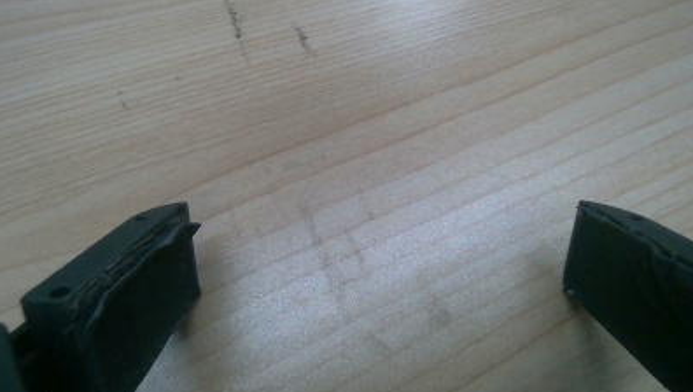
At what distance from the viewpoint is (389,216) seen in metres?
0.106

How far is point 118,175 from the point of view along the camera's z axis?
11.1cm

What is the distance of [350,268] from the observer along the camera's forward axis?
3.91 inches

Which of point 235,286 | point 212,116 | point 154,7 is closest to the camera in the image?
point 235,286

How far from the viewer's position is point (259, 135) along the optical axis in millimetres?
117

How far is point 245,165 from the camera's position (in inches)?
4.43

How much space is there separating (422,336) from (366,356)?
0.047 feet

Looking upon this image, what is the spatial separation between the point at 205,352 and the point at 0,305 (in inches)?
2.18

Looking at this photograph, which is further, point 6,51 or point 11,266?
point 6,51

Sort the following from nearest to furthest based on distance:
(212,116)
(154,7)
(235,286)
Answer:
(235,286) → (212,116) → (154,7)

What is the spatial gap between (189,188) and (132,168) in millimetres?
20

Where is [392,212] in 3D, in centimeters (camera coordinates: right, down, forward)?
(1.3, 0.5, 10.6)

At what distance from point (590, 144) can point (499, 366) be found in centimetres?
7.3

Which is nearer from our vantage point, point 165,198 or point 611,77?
point 165,198

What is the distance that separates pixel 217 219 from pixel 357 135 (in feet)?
0.158

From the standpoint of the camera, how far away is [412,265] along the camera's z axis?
3.94 inches

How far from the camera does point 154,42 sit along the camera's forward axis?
0.440 ft

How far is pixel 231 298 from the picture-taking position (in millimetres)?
96

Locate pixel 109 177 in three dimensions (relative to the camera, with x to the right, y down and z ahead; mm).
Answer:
(-70, -5, 111)

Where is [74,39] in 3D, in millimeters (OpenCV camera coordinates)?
(-99, -57, 135)

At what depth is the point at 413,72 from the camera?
129 mm

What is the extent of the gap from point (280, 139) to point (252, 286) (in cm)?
4.5

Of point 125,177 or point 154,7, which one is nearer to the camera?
point 125,177
